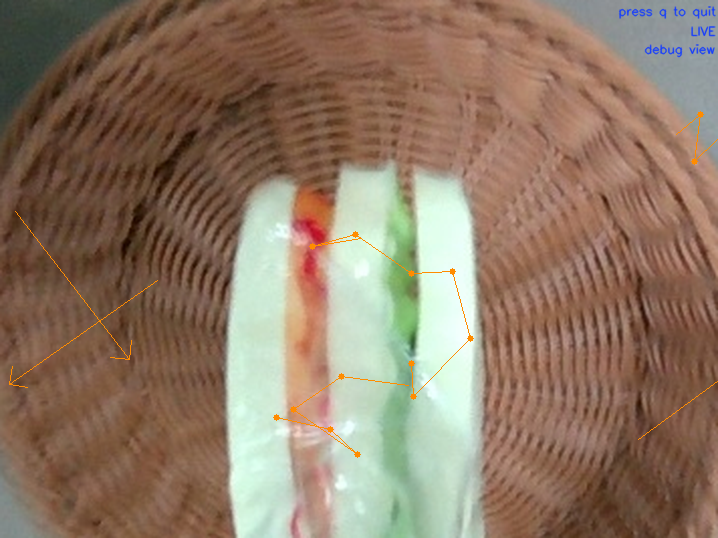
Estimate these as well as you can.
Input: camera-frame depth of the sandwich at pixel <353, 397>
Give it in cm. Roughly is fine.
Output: From the viewpoint of this photo, the sandwich at pixel <353, 397> is 13 cm away.
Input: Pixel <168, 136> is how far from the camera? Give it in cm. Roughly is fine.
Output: The distance between the lens and pixel <168, 136> is 31 cm.
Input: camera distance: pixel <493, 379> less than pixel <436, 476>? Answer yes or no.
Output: no
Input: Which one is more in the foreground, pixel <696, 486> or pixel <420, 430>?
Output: Out of pixel <696, 486> and pixel <420, 430>, closest to the camera is pixel <420, 430>.
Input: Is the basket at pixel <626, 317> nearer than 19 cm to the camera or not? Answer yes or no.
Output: no
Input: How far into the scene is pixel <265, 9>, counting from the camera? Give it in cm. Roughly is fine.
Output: Pixel <265, 9> appears at a camera distance of 26 cm.
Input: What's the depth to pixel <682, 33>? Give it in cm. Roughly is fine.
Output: Along the camera's viewing axis, pixel <682, 33> is 27 cm out.
